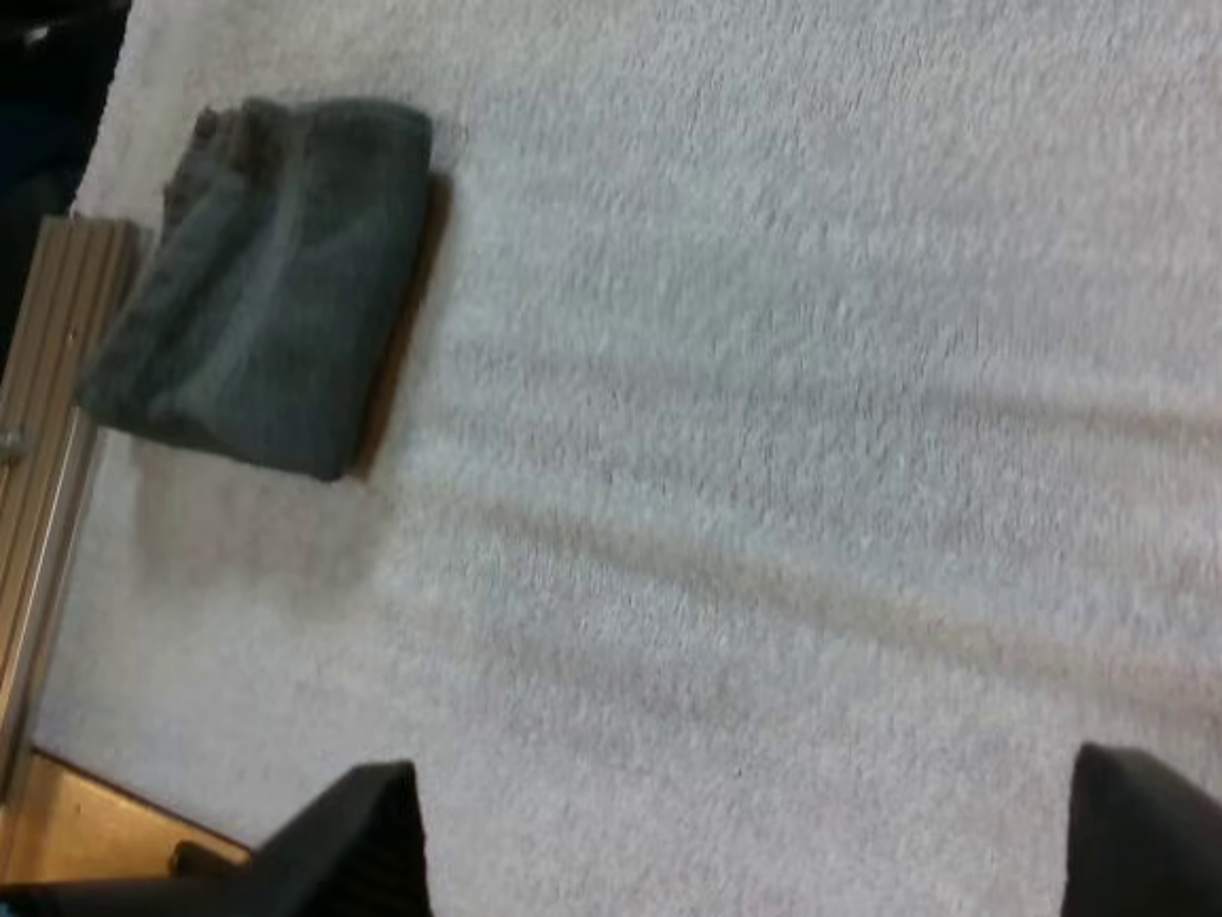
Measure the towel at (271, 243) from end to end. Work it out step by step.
Real size ≈ 14.8 cm
Edges: (208, 450), (314, 103)
Size in pixels = sqrt((314 - 208)^2 + (450 - 103)^2) = 363 px
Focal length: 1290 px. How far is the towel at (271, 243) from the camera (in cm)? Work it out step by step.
Distance = focal length * real size / size in pixels = 1290 * 14.8 / 363 = 52.6 cm
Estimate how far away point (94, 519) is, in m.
0.634
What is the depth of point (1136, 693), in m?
0.346
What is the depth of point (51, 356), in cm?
65.8
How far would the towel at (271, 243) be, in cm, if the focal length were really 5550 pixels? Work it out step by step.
Distance = focal length * real size / size in pixels = 5550 * 14.8 / 363 = 226.3 cm
